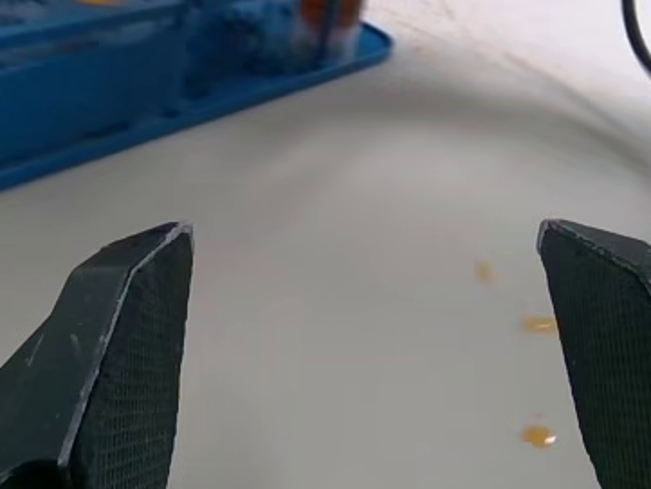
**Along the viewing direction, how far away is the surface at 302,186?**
0.219 m

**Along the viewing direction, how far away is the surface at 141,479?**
0.078 m

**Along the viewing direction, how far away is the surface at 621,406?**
0.083 m

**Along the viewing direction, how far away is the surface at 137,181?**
0.205 m

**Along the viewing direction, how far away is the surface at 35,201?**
0.190 m

